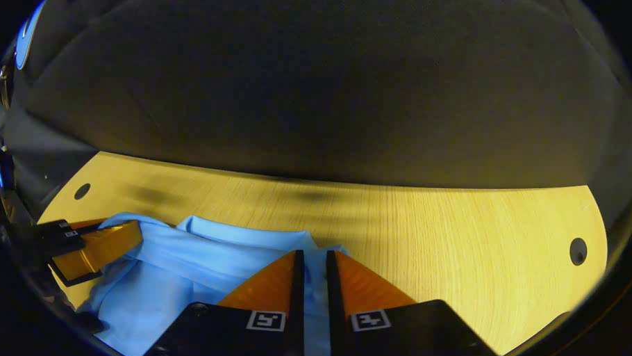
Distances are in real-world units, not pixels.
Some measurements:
Q1. Distance from the spot at x=275, y=53 to the spot at x=335, y=150? A rough figure will do.
A1. 11 centimeters

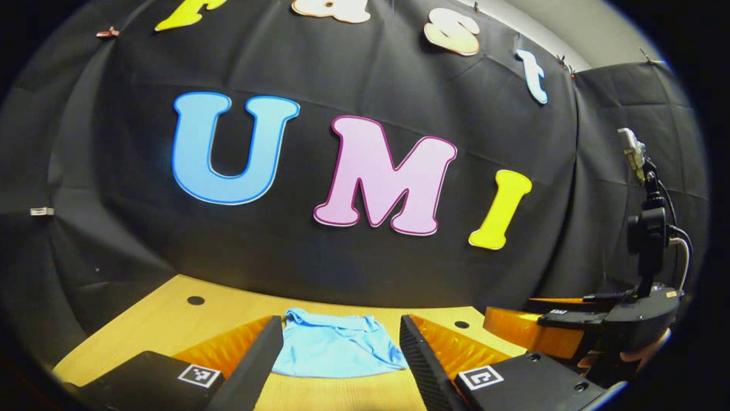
Q2. Distance from the spot at x=167, y=87 to the spot at x=547, y=284? A rough figure will do.
A2. 152 centimeters

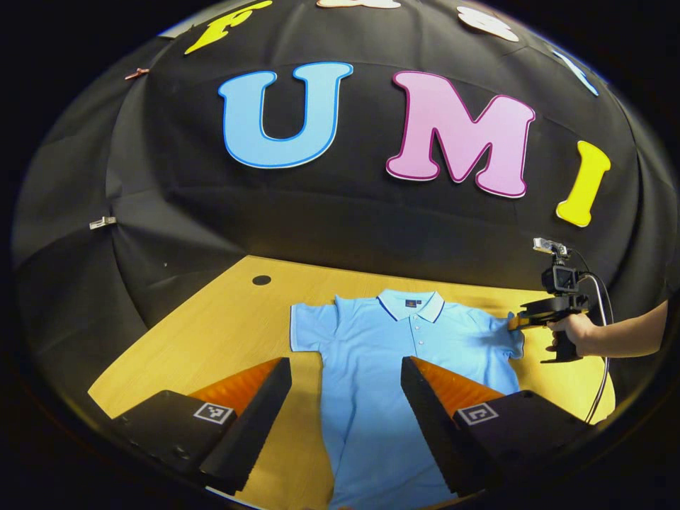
Q3. Distance from the spot at x=212, y=358 to the spot at x=188, y=284? A rough figure will do.
A3. 42 centimeters

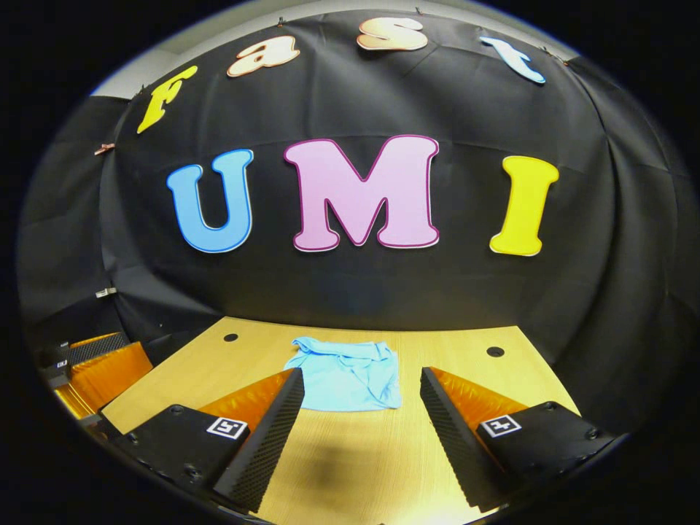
Q4. Distance from the spot at x=231, y=327 to the spot at x=513, y=356? A rough figure will do.
A4. 93 centimeters

